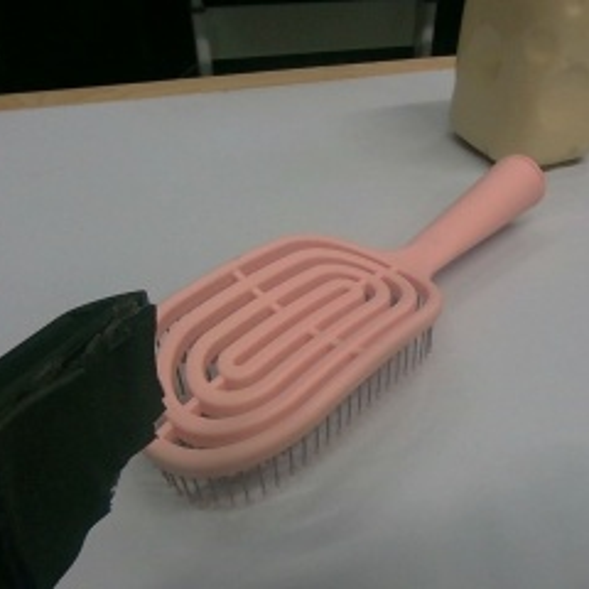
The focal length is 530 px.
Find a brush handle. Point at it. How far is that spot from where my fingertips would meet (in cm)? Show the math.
Where the fingertips would meet: at (416, 325), depth ~ 11.2 cm
Brush handle: at (506, 190), depth ~ 25.9 cm
Ahead = object depth - fingertip depth = 25.9 - 11.2 = 14.7 cm
Right of the fingertips ~ 5.8 cm
Down from the fingertips ~ -5.7 cm
Straight-line distance = sqrt(ahead**2 + right**2 + down**2) = sqrt(14.7**2 + 5.8**2 + (-5.7)**2) = 16.8 cm
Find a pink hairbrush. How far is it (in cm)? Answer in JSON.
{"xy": [293, 332], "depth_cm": 17.4}
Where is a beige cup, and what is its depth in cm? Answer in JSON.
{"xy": [543, 47], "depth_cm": 28.6}
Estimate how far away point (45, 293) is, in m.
0.231
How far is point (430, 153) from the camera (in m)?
0.356
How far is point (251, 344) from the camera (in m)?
0.169
